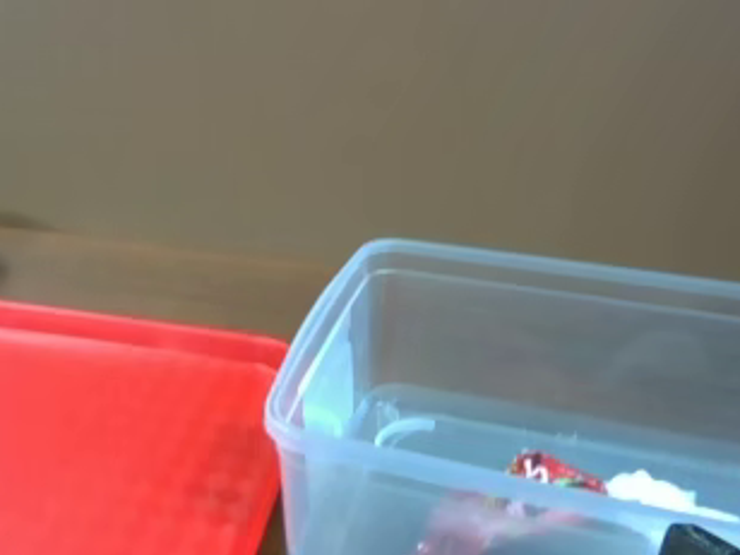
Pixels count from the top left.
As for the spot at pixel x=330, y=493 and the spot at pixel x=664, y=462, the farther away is the spot at pixel x=664, y=462.
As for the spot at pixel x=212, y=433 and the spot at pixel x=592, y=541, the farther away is the spot at pixel x=212, y=433.
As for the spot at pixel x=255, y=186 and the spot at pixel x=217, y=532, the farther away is the spot at pixel x=255, y=186.
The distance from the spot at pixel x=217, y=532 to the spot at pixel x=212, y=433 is 0.074 metres.
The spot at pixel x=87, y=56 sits 0.603 metres from the camera.
